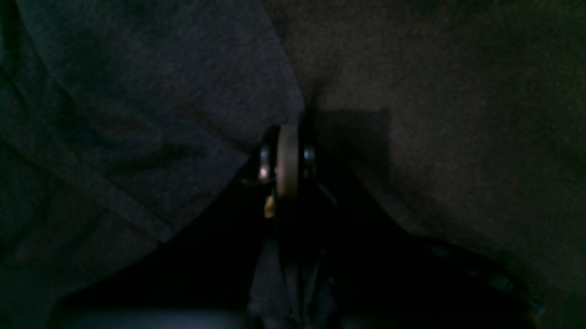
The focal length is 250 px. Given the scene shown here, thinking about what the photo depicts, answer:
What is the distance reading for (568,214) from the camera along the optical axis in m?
0.117

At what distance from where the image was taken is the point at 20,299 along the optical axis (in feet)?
0.477

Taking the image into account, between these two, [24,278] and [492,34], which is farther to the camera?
[24,278]

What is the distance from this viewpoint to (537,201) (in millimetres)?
117

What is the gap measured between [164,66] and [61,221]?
0.336 ft

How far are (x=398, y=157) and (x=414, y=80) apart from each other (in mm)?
34

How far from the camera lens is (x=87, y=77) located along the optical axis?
0.113 m

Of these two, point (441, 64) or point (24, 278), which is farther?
point (24, 278)

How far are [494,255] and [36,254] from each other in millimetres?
245

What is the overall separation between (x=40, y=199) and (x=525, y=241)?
0.817 feet

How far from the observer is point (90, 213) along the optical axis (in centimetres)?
13.1

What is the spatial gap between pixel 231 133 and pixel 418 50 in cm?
8.8

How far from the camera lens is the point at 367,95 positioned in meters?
0.109

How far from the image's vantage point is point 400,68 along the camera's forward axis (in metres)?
0.105

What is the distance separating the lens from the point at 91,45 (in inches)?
4.36

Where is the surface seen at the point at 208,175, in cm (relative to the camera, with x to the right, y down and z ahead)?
(-4.2, 0.5, 12.4)

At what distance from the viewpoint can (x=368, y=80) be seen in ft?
0.353

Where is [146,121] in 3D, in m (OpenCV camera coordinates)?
(-0.069, -0.020, 0.117)

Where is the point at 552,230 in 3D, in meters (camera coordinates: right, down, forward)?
(0.126, 0.032, 0.120)

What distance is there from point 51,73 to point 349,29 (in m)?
0.135
